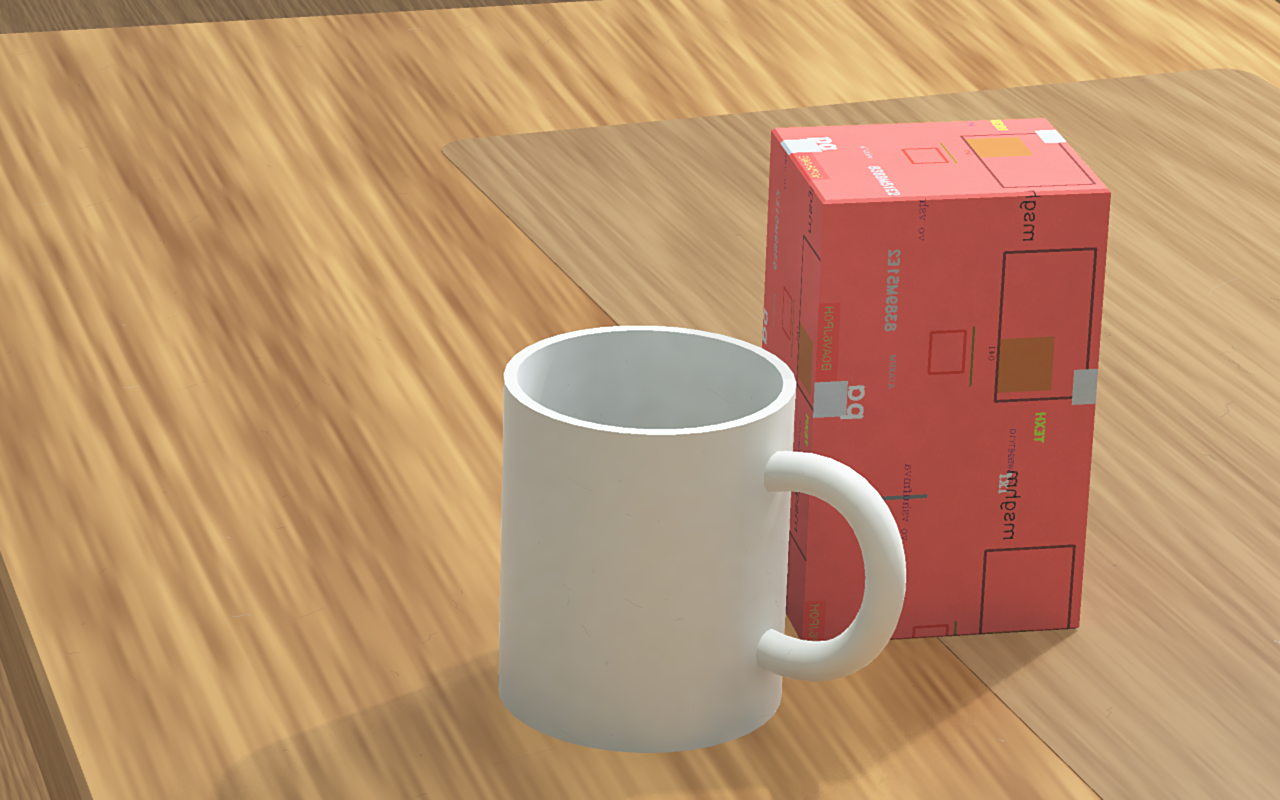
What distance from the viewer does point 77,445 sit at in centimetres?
126.4

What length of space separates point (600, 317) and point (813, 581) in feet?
0.795

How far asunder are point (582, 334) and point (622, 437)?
6.5 cm

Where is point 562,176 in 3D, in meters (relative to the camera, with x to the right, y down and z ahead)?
(-0.026, -0.075, 1.491)

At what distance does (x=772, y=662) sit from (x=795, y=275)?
0.349 ft

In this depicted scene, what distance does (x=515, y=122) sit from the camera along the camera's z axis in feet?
5.063

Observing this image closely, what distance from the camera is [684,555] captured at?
1075 mm

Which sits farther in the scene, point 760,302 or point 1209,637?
point 760,302

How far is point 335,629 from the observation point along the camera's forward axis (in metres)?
1.155

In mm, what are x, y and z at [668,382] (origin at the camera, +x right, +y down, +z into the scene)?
(7, -4, 1131)

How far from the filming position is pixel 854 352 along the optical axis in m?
1.124

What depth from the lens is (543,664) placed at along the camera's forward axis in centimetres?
109.6

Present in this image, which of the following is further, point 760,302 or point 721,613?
point 760,302

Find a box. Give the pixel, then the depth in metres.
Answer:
(940, 363), 1.130 metres

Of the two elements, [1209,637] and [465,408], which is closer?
[1209,637]

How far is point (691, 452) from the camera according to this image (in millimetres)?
1065

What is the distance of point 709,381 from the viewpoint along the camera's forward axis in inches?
44.37

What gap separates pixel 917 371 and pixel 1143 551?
0.120 m
